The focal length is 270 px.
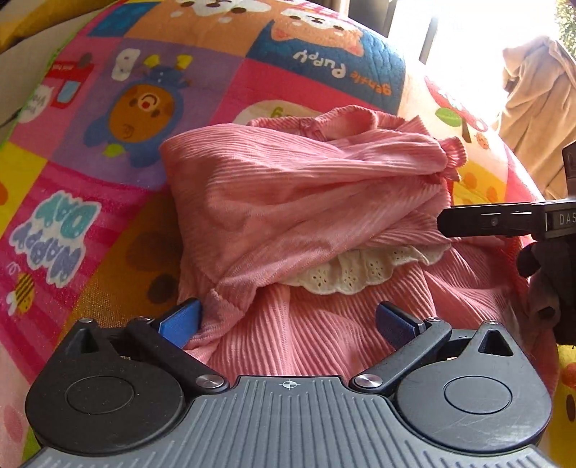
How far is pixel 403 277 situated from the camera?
16.8 cm

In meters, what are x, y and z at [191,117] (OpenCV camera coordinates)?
(-0.105, -0.132, 0.260)

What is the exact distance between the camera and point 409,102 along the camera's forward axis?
0.28m

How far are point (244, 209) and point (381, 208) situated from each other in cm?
9.2

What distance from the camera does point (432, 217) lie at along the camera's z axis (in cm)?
19.7

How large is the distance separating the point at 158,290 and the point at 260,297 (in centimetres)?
6.7

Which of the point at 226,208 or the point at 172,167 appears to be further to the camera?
the point at 172,167

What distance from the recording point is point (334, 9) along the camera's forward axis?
20.31 inches

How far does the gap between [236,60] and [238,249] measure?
0.799ft

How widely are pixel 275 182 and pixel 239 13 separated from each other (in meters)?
0.31

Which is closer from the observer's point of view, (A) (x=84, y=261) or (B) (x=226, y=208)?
(B) (x=226, y=208)

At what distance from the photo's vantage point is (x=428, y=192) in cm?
20.0

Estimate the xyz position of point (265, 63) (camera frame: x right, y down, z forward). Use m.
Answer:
(-0.026, -0.201, 0.264)

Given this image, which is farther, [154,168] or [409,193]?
[154,168]

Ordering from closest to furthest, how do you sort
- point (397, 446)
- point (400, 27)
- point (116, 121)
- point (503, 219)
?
point (397, 446), point (503, 219), point (116, 121), point (400, 27)

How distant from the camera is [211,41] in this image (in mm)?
259

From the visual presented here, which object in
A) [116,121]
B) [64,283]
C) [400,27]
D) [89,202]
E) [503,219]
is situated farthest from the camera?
[400,27]

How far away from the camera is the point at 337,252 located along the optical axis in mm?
159

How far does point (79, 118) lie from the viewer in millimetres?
238

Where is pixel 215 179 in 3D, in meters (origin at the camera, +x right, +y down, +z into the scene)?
(-0.042, -0.034, 0.150)

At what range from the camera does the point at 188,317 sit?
0.394 feet

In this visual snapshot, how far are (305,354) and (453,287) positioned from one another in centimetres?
12.5

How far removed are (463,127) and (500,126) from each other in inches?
24.51
